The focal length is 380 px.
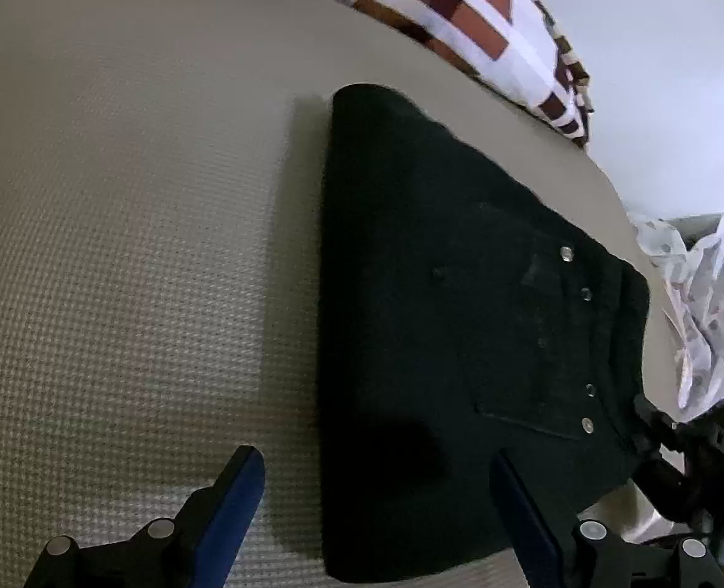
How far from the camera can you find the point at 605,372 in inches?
8.25

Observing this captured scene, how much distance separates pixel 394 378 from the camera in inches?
5.02

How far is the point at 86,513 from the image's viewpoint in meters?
0.086

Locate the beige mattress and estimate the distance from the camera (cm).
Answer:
[94, 272], 12.0 cm

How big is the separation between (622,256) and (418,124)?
449mm

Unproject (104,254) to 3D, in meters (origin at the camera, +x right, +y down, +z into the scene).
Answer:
(-0.100, -0.019, 0.125)

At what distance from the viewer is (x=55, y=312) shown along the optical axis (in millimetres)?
107

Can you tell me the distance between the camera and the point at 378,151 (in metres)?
0.166

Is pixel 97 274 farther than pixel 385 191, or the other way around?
pixel 385 191

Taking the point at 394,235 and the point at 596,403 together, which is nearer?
the point at 394,235

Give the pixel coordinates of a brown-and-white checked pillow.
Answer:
[454, 23]

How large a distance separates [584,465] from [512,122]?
0.375 meters

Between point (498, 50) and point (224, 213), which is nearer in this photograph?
point (224, 213)

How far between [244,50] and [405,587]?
318 mm

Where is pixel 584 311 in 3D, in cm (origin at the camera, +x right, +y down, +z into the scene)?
(13.9, 0.7, 21.1)

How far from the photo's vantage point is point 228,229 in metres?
0.157

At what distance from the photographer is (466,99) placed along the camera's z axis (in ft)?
1.130

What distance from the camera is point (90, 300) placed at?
116 mm

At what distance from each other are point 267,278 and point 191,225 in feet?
0.133
